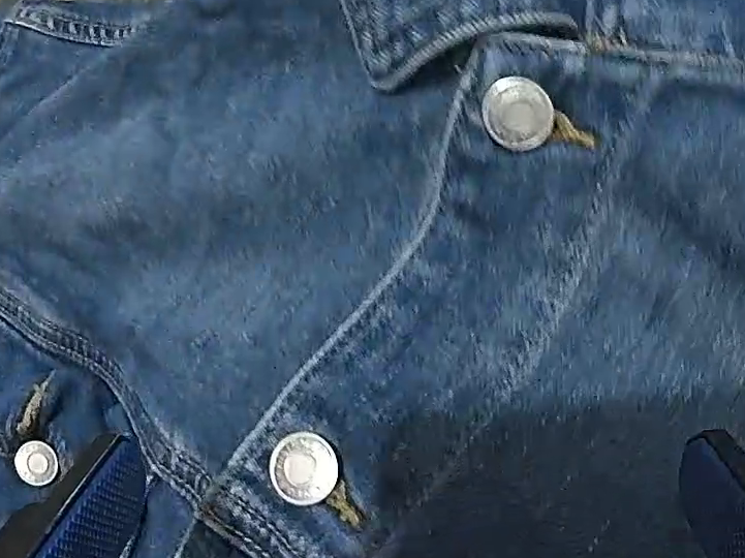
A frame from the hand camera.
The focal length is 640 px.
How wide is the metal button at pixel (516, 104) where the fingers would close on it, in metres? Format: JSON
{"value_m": 0.017}

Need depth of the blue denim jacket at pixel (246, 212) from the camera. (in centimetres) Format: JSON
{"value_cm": 17.4}

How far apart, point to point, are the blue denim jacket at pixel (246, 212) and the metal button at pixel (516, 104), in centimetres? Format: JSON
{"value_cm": 8.0}

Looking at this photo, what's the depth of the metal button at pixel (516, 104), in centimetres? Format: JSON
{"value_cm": 14.4}

